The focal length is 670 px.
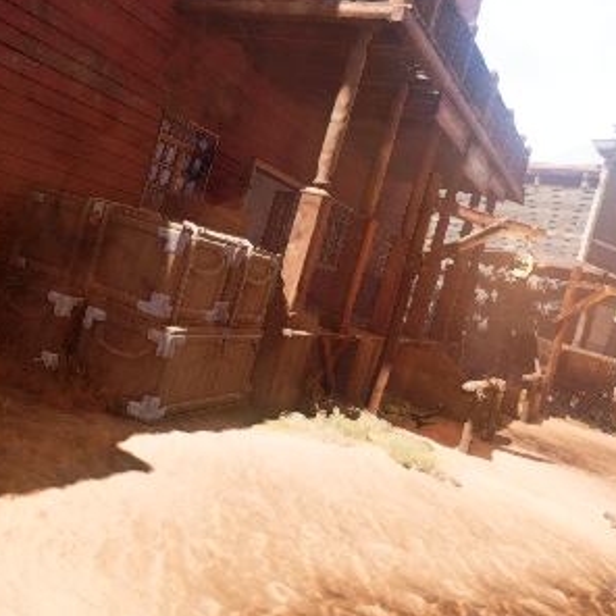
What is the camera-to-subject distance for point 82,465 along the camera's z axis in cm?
461

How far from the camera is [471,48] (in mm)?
10052

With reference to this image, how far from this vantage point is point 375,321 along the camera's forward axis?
11.3m

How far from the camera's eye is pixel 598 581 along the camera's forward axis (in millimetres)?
5554

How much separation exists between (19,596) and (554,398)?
18.5 m

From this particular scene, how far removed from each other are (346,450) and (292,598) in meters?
3.51

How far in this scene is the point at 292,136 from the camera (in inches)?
486

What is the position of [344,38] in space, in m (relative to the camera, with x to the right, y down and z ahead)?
(0.45, -3.48, 8.35)

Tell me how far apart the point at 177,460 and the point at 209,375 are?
5.33 feet

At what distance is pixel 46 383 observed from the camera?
5998mm

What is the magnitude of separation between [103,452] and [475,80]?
8804 mm

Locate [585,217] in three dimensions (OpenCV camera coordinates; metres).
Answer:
(8.79, -2.99, 21.89)

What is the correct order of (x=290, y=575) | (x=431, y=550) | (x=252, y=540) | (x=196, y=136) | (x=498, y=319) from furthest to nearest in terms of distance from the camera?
(x=498, y=319) → (x=196, y=136) → (x=431, y=550) → (x=252, y=540) → (x=290, y=575)

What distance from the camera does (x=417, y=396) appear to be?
11492 mm

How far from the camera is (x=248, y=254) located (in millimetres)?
6962

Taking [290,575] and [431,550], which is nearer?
[290,575]

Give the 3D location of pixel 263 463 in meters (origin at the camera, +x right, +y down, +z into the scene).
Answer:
(-0.41, 1.33, 5.94)

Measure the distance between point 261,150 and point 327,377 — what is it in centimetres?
445

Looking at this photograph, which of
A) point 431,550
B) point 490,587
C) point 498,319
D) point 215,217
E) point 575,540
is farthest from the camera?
point 498,319

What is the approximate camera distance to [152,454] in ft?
17.2

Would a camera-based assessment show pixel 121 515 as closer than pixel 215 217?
Yes

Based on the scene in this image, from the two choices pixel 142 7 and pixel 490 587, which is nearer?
pixel 490 587

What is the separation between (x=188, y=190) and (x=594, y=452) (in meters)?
8.33
